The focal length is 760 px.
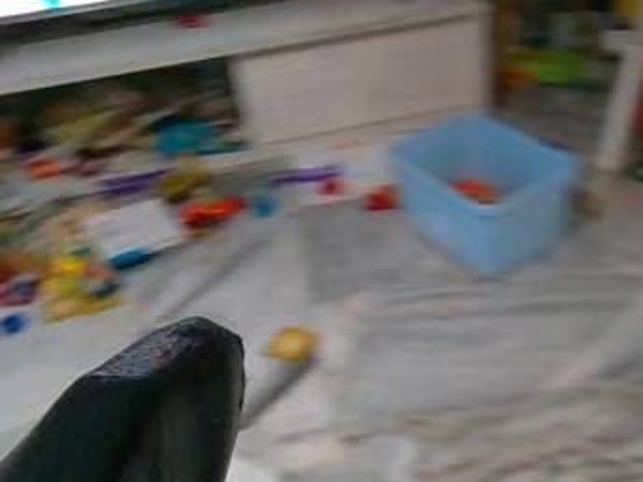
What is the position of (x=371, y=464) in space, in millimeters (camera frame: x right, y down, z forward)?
(71, 323, 1076)

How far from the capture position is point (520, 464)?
1031 mm

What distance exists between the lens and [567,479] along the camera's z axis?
99.7 centimetres

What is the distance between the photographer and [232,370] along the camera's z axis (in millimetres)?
102

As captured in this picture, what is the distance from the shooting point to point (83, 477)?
0.065m

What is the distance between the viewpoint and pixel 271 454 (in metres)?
1.119

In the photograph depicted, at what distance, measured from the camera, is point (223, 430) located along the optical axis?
0.316 ft

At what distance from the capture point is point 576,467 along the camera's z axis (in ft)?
3.309

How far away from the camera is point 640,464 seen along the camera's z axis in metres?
0.996

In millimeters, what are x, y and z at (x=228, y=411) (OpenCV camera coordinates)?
(-12, 22, 99)

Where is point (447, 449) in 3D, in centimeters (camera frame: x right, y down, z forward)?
(18.3, 30.4, 107.4)

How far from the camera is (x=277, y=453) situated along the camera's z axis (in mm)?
1120

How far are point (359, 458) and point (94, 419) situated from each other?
106.4 centimetres
